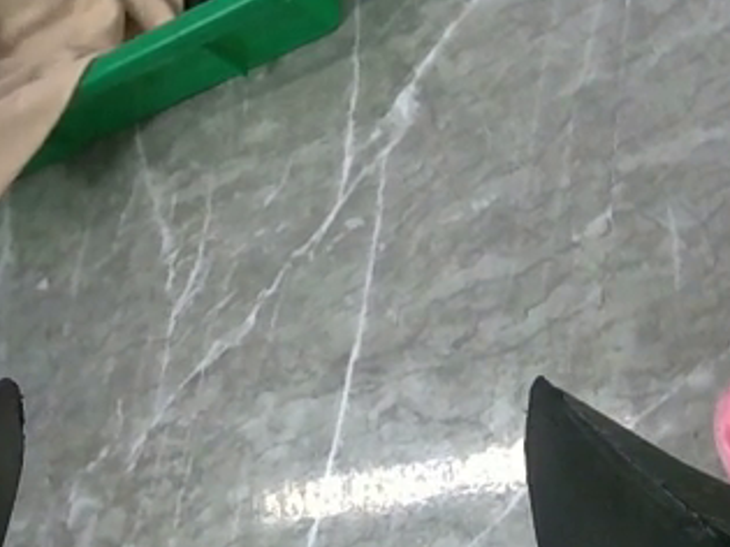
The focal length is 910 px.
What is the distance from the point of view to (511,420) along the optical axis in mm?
341

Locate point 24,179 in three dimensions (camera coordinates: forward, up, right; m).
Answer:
(0.526, 0.055, -0.201)

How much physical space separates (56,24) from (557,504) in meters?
0.431

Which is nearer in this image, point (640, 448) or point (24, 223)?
point (640, 448)

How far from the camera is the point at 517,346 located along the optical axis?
0.346 m

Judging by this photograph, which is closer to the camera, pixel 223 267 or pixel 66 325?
pixel 223 267

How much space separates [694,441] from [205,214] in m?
0.247

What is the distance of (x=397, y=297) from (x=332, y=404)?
5.2cm

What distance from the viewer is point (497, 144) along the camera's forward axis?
370 mm

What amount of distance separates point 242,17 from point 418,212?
0.365 ft

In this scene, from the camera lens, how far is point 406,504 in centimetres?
35.4

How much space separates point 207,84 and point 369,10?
91 millimetres

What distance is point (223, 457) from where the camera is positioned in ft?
1.329

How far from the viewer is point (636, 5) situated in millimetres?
353

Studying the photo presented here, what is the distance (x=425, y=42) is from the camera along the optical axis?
0.398 metres

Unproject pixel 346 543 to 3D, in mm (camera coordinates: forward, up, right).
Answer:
(364, -109, -8)

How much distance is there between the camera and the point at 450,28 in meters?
0.393

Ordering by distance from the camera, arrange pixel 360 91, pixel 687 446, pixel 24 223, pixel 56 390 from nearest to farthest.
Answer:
pixel 687 446, pixel 360 91, pixel 56 390, pixel 24 223

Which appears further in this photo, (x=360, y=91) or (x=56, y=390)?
(x=56, y=390)

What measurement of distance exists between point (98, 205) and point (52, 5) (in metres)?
0.108

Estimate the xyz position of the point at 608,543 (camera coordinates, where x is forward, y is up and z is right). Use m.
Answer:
(0.108, -0.032, 0.028)

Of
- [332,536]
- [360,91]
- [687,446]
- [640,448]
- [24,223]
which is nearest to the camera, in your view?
[640,448]

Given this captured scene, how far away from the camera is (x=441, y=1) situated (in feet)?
1.308
